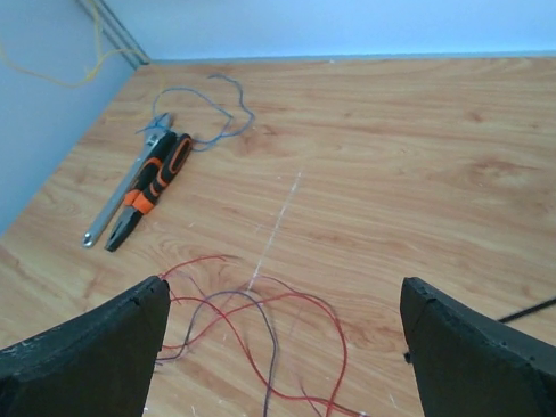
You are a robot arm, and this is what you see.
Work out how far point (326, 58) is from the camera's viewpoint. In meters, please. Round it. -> 0.63 m
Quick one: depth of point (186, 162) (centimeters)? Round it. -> 64 cm
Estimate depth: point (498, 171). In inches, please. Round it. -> 16 in
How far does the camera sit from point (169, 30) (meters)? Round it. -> 0.83 m
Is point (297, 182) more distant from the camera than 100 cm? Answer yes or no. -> no
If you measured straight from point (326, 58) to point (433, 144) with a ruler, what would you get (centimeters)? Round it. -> 25 cm
